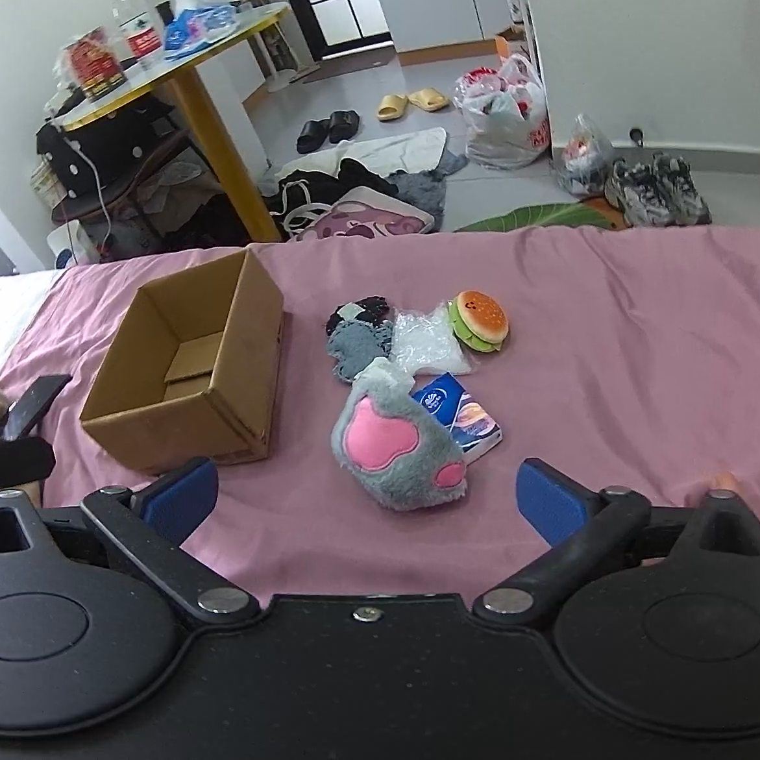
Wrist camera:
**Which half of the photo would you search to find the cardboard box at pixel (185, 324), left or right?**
left

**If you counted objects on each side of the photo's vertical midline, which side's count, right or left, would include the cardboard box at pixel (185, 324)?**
left

